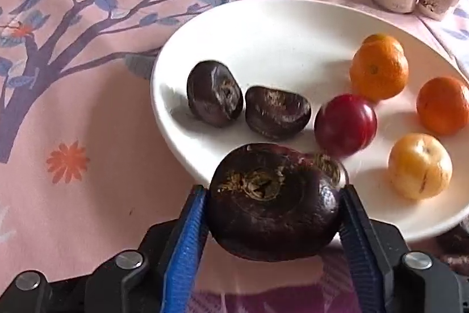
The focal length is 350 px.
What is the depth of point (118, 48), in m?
0.291
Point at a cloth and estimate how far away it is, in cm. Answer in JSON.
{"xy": [7, 146], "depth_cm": 19.6}
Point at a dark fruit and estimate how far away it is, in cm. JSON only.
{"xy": [271, 202], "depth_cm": 10.8}
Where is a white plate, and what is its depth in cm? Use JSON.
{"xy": [300, 46], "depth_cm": 32.2}
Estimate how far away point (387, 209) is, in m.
0.199
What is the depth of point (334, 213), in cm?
10.9
